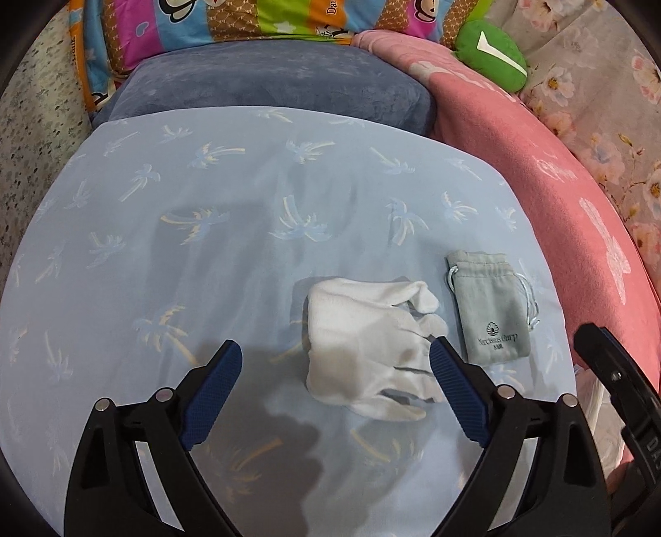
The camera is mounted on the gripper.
Estimate how far from the lens the spot at pixel x=266, y=286 is. In cm, please. 15.8
depth of the grey drawstring pouch near x=488, y=314
In cm, please. 18.4
What depth would a depth sensor at the camera report for the white glove near x=368, y=351? In cm, please. 12.9
Do you think the spot at pixel x=144, y=149 or the spot at pixel x=297, y=482 is closer to the camera? spot at pixel x=297, y=482
Figure out whether the spot at pixel x=364, y=421 or the spot at pixel x=279, y=82 is nearer the camera. spot at pixel x=364, y=421
